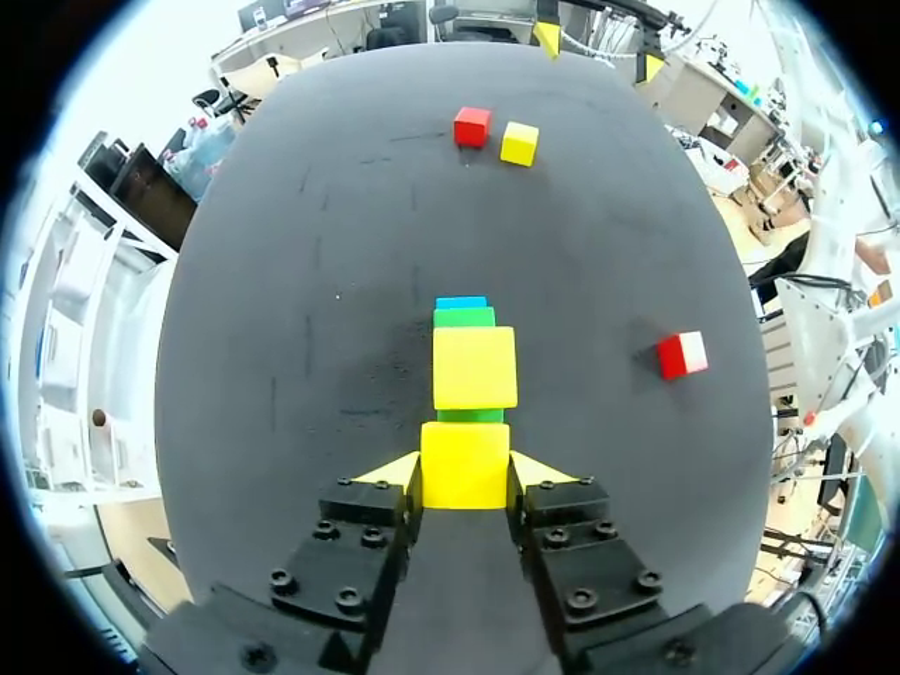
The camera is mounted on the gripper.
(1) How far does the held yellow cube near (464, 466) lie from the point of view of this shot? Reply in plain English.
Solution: The z-distance from the camera to the held yellow cube near (464, 466) is 0.102 m.
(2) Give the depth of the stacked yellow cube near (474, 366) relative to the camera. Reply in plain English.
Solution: Looking through the camera, the stacked yellow cube near (474, 366) is about 0.108 m away.
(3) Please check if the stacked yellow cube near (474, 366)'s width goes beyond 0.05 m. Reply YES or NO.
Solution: NO.
